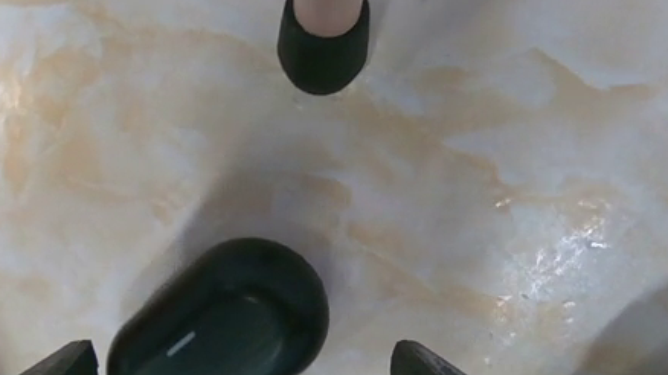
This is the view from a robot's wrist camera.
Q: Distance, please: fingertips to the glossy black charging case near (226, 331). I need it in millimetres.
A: 14 millimetres
